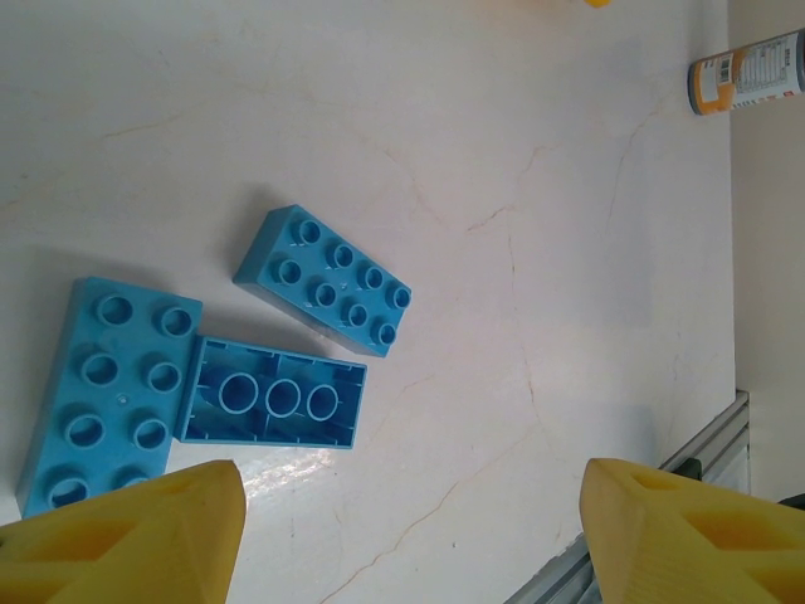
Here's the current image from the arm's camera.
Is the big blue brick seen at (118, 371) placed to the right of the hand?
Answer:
No.
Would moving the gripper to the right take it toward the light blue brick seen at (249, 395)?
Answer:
No.
